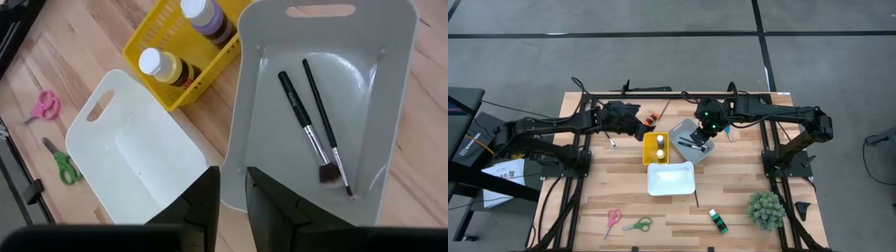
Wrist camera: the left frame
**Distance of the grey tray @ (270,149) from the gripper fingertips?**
About 19.4 centimeters.

